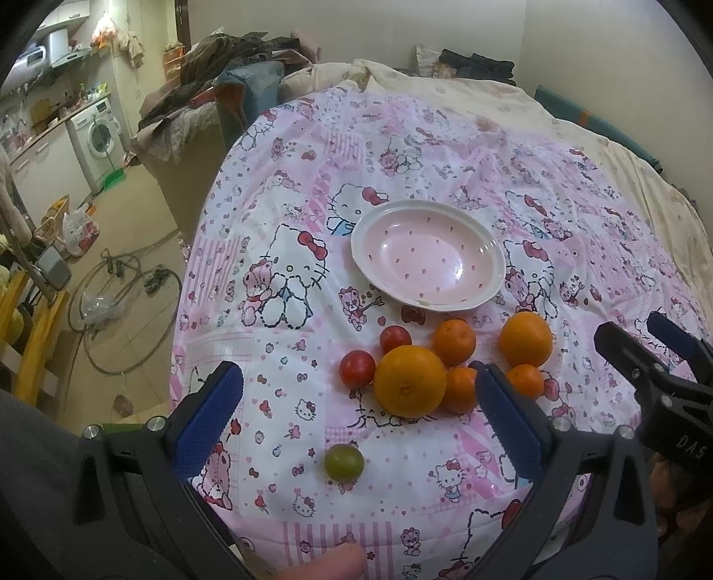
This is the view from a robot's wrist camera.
From the viewpoint of this photo, the green tomato near (x=343, y=462) is 169 mm away.
The pink plate near (x=428, y=254) sits deeper in the scene than the small tangerine near (x=526, y=380), by 148 mm.
For the big orange near (x=410, y=381) versus the small mandarin near (x=454, y=341), the deeper object is the small mandarin.
Between the pink cartoon-print bedspread near (x=276, y=339) and the point at (x=418, y=130), the one that comes first in depth is the pink cartoon-print bedspread near (x=276, y=339).
Relative to the camera, the point at (x=272, y=113) sits at a depth of 448 mm.
